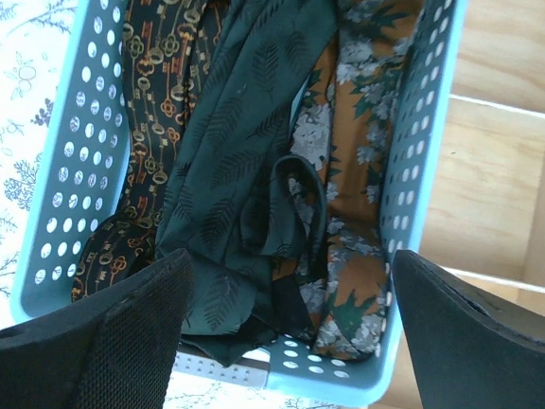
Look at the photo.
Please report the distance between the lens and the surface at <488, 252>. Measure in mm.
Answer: 294 mm
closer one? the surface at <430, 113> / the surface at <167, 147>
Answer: The surface at <430, 113>
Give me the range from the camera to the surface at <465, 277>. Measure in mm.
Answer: 274 mm
